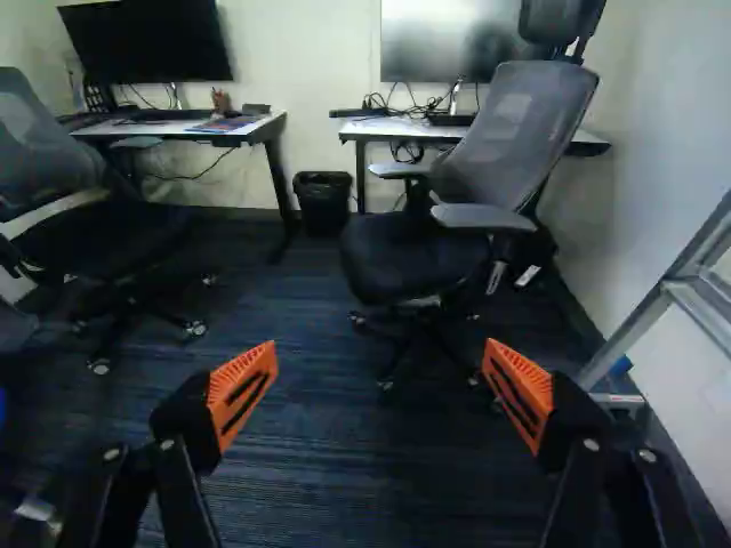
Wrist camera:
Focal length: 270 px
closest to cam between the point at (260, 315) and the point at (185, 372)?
the point at (185, 372)
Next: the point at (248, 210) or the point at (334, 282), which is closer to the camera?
the point at (334, 282)
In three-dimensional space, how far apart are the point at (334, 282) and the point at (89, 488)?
around 1.51 metres
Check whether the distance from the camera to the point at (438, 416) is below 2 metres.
yep
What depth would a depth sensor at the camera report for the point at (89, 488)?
around 0.09 metres
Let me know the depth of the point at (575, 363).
around 1.22 metres
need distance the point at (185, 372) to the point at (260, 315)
around 0.39 metres
